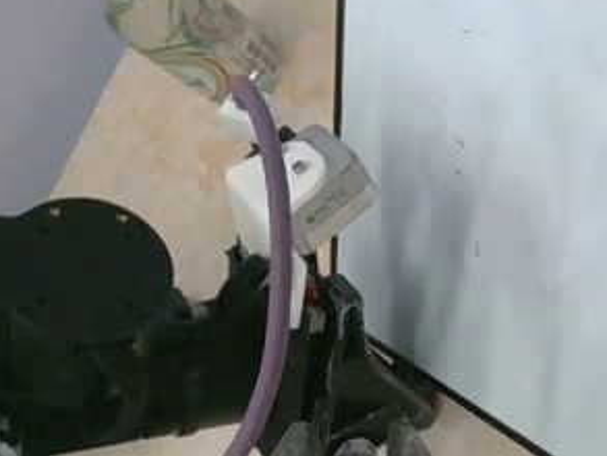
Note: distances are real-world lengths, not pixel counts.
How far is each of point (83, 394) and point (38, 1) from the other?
0.599 metres

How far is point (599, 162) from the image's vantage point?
0.299 m

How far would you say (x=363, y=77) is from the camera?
40.2cm

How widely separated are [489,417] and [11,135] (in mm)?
598

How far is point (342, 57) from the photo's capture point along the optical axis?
1.346 feet

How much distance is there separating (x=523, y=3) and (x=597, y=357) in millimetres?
142

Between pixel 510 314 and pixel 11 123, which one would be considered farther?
pixel 11 123

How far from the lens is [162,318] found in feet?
0.896

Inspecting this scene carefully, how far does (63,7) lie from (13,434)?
0.591 m

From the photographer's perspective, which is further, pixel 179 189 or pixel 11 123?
pixel 11 123

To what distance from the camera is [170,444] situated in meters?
0.559

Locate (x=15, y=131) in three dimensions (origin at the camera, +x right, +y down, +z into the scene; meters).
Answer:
(-0.273, -0.089, 0.819)

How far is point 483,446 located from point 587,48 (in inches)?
8.21

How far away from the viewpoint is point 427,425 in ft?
1.397

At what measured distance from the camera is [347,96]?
1.364 ft

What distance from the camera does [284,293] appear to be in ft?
0.974

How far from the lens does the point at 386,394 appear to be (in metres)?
0.386

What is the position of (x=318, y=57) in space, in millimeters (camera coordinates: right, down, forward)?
(12, -124, 616)

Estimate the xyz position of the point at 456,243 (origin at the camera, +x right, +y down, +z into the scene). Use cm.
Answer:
(7.1, 0.7, 37.2)

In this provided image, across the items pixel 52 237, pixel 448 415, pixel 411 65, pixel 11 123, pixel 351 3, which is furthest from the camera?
pixel 11 123

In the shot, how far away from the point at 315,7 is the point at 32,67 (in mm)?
316

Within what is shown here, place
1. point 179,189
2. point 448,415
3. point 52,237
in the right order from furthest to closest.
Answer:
point 179,189 > point 448,415 > point 52,237

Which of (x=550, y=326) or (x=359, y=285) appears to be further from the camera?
(x=359, y=285)
